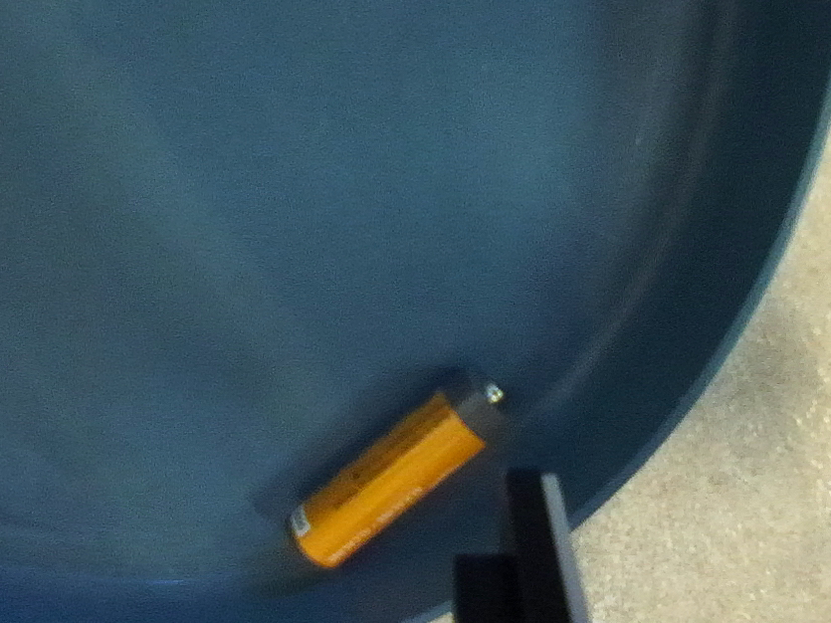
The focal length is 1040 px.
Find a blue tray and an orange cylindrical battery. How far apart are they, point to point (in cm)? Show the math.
Blue tray: pixel (17, 208), depth ≈ 19.1 cm
Orange cylindrical battery: pixel (448, 429), depth ≈ 19.2 cm
Gap in the image plane ≈ 8.8 cm
Depth gap = 19.2 − 19.1 = 0.1 cm
Distance = √(gap in the image plane² + depth gap²) = √(8.8² + 0.1²) = 8.8 cm
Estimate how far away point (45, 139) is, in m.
0.186
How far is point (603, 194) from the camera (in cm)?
18.5
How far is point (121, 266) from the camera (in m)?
0.194
